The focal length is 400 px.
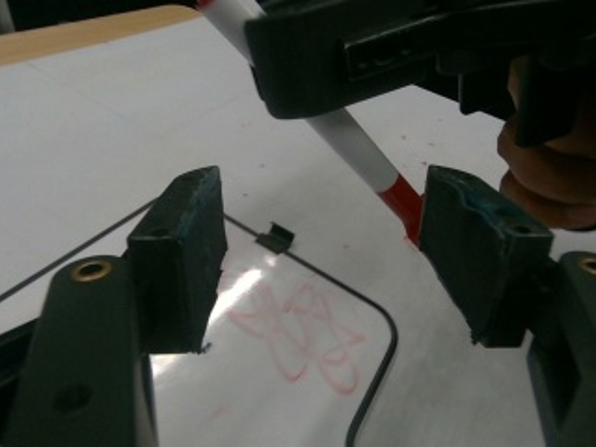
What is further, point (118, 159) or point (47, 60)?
point (47, 60)

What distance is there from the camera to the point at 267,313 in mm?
200

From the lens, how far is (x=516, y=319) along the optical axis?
0.272 ft

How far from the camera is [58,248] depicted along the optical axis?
208 millimetres

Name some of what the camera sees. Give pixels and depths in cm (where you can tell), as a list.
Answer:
- small whiteboard (373,373): 18.7 cm
- marker (345,140)

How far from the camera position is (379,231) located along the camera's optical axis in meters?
0.265

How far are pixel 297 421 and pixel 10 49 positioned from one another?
42.5 centimetres

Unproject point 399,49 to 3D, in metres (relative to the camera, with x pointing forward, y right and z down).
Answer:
(0.090, 0.023, -0.039)

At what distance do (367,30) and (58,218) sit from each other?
0.204 m

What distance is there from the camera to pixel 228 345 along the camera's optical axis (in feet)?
0.602

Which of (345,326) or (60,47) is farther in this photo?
(60,47)

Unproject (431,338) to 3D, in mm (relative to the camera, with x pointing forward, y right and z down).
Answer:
(212, 70, 60)

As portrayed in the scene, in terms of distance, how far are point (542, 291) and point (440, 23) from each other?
0.195 feet

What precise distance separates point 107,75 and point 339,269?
0.880 ft

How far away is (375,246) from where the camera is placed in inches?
10.02

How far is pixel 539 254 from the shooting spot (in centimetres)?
7.8

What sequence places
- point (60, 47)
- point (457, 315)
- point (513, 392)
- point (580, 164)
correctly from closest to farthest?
point (580, 164) → point (513, 392) → point (457, 315) → point (60, 47)

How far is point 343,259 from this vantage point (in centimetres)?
24.1
